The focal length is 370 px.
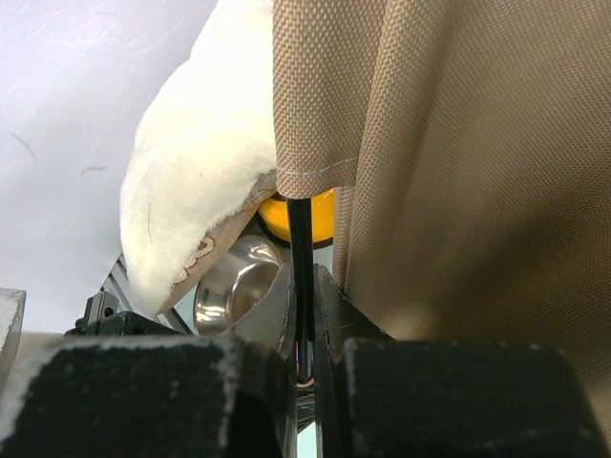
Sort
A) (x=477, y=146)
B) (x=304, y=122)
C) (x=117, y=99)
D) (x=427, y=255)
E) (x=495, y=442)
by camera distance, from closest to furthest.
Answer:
(x=495, y=442) < (x=304, y=122) < (x=477, y=146) < (x=427, y=255) < (x=117, y=99)

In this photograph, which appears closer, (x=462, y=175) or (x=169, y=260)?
(x=462, y=175)

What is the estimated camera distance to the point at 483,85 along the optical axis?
0.11m

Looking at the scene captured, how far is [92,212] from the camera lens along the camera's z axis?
630 mm

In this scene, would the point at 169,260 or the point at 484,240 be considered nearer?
the point at 484,240

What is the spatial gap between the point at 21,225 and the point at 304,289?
64.3 cm

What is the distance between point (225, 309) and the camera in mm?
451

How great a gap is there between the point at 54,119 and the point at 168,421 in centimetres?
65.8

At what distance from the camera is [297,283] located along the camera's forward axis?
4.47 inches

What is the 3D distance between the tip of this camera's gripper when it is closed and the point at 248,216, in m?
0.27

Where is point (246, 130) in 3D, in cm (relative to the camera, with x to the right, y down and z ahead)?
(-5.7, -9.2, 34.0)

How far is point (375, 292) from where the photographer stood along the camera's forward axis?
14.0 centimetres

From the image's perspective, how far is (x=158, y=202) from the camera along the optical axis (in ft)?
1.22

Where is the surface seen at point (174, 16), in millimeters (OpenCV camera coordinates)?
(-217, -344, 591)

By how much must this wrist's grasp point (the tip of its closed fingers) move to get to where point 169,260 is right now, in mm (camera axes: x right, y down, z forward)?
(-145, 14, 240)

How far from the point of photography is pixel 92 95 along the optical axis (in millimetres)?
564

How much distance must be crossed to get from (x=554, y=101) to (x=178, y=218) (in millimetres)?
331

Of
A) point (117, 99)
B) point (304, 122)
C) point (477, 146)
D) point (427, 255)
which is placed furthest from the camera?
point (117, 99)

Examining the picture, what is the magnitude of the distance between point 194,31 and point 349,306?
0.66 m

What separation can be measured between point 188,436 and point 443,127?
0.348 ft

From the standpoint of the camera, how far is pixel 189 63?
506 millimetres

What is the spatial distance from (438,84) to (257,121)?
0.26m

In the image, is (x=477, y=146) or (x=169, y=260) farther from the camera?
(x=169, y=260)

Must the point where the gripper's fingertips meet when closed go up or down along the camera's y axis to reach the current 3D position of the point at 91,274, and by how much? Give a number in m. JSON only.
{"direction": "down", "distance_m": 0.061}

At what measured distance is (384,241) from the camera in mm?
125

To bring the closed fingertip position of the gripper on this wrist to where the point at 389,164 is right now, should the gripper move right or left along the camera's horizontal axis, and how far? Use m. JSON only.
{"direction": "right", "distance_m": 0.023}

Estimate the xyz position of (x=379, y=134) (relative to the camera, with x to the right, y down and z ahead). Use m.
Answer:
(0.018, -0.026, 0.098)
